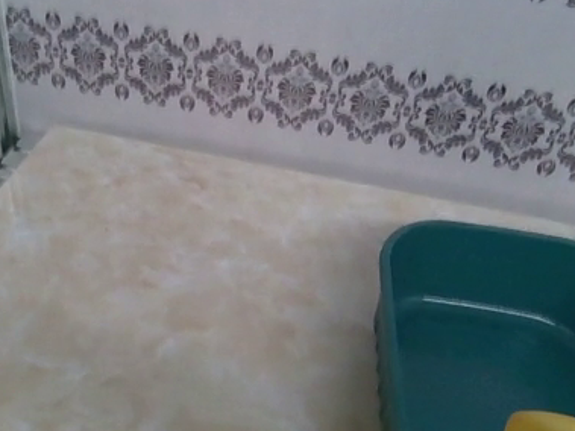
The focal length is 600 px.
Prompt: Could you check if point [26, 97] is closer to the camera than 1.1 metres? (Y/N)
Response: Y.

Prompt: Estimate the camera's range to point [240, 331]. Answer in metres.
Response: It's about 0.387 metres away.

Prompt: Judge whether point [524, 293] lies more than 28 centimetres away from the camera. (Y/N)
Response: Y.

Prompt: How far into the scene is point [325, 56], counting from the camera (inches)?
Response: Estimated at 18.7 inches.

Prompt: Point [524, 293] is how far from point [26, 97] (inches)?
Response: About 17.3 inches, straight-line.

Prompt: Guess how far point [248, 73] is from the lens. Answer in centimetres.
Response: It's 48.9 centimetres away.

